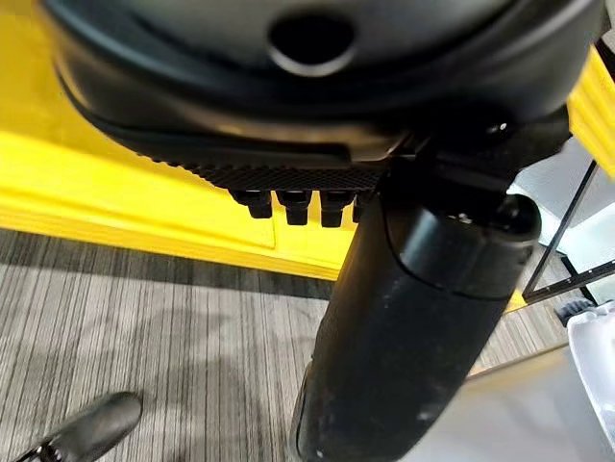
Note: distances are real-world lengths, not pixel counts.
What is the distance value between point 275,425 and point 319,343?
1.675ft

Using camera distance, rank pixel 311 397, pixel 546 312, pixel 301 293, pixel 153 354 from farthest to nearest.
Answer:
pixel 546 312 → pixel 301 293 → pixel 153 354 → pixel 311 397

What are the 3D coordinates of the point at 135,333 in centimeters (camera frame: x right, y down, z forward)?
(-30.0, 14.7, 47.2)

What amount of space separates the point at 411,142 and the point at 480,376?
31.8 cm

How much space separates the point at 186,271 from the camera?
1.832 ft

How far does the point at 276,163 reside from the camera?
2.65 inches

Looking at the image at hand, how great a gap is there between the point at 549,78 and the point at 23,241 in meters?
0.644

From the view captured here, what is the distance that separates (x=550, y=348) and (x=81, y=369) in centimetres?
57.4

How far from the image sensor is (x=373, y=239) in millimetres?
78

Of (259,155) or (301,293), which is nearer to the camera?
(259,155)

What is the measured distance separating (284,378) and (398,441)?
0.517m

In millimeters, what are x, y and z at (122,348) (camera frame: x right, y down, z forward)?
(-310, 166, 454)

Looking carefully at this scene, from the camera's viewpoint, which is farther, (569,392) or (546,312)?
(546,312)

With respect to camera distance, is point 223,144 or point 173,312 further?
point 173,312

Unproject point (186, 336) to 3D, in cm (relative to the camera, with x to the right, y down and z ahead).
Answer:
(-23.4, 16.3, 50.7)

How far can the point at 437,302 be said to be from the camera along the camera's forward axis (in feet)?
0.248

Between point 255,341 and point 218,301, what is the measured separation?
0.104 m

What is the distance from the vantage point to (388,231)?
0.245 feet

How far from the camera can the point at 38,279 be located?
0.439 meters

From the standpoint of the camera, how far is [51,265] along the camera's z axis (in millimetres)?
456

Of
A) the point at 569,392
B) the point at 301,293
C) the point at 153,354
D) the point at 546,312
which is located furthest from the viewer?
the point at 546,312

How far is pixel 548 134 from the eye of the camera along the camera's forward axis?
0.198 ft

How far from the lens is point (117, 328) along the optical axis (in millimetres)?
463
